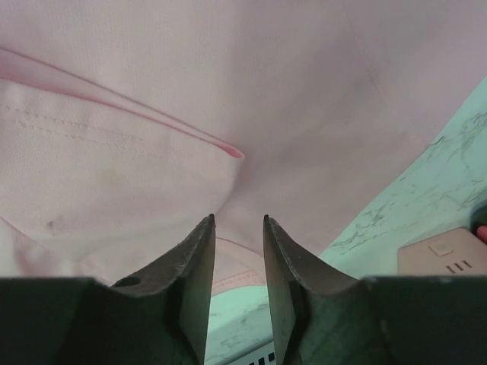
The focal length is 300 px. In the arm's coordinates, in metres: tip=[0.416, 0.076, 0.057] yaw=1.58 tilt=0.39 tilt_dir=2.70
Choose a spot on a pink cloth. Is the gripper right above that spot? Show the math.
Pink cloth: pixel (125, 94)
Going straight down, the gripper lands at: (225, 182)
Error right in the picture ≈ -0.050 m
Error up in the picture ≈ 0.056 m
Picture right, in the arm's axes = (cos(yaw), sin(yaw)) = (cos(1.58), sin(1.58)) = (-0.009, 1.000)
Picture up, in the arm's axes = (-sin(yaw), cos(yaw)) = (-1.000, -0.009)
Move = error right * picture right + error up * picture up = -0.050 * (-0.009, 1.000) + 0.056 * (-1.000, -0.009) = (-0.056, -0.051) m
New position = tip + move = (0.416, 0.076) + (-0.056, -0.051) = (0.360, 0.025) m
Length of the move = sqrt((-0.056)^2 + (-0.051)^2) = 0.076 m
Lined up (within 0.02 m)? 0.076 >= 0.02, so no
